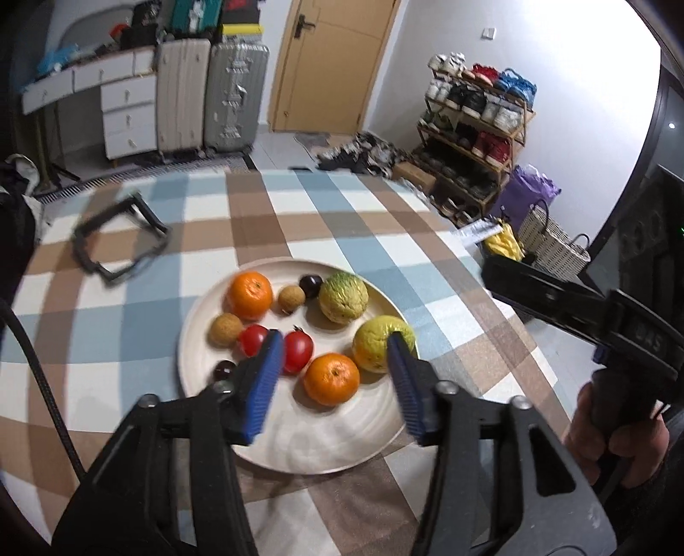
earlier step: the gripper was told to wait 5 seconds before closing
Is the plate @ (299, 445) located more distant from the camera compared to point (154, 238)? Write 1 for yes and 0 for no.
0
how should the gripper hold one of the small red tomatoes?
gently, so it doesn't squash
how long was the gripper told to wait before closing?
5 seconds
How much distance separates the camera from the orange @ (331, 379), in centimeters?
20.4 cm
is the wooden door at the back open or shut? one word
shut
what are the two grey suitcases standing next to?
a white set of drawers
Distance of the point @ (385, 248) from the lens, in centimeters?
41.7 cm
